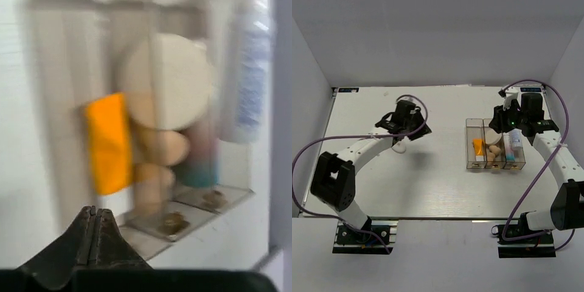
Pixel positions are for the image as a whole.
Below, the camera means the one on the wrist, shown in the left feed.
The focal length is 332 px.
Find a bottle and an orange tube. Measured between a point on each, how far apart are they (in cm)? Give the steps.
Bottle: pixel (252, 74), depth ≈ 32.8 cm
Orange tube: pixel (108, 141), depth ≈ 29.5 cm
Gap in the image plane ≈ 16.0 cm
Depth gap = 32.8 - 29.5 = 3.3 cm
Distance = √(gap in the image plane² + depth gap²) = √(16.0² + 3.3²) = 16.3 cm
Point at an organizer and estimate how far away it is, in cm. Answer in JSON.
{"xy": [44, 99], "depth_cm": 27.2}
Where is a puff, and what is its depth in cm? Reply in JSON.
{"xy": [170, 77], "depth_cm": 30.5}
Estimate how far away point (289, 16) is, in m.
0.524
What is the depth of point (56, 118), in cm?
28.2
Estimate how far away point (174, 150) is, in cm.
33.7
